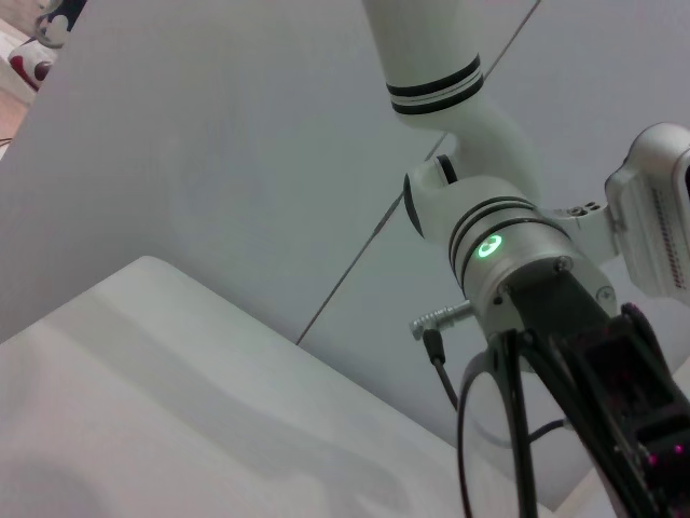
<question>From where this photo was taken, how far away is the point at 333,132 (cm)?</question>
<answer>69.7 centimetres</answer>
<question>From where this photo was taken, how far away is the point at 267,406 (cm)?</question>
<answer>58.3 centimetres</answer>
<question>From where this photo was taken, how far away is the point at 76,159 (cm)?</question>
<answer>71.3 centimetres</answer>
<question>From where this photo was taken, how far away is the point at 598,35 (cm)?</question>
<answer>66.5 centimetres</answer>
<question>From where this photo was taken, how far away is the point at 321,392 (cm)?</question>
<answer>68.0 centimetres</answer>
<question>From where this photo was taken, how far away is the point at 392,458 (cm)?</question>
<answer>65.2 centimetres</answer>
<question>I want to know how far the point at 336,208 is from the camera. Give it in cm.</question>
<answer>71.7 centimetres</answer>
